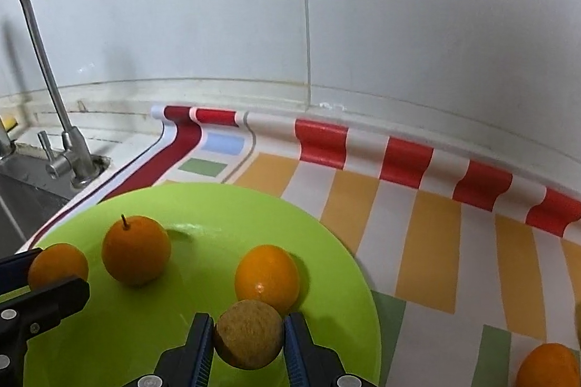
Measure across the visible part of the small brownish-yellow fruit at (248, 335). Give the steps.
True size ~ 2.5 cm
Edge pixels: (248, 299), (248, 369)
Apparent size = 369 - 299 = 70 px
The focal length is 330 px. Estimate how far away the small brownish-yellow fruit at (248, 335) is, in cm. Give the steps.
Depth = focal length * true size / apparent size = 330 * 2.5 / 70 = 11.8 cm
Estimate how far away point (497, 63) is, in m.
0.154
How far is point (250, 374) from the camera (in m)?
0.141
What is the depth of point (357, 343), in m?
0.134
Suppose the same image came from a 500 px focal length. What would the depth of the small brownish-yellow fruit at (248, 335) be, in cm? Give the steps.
Depth = focal length * true size / apparent size = 500 * 2.5 / 70 = 17.9 cm
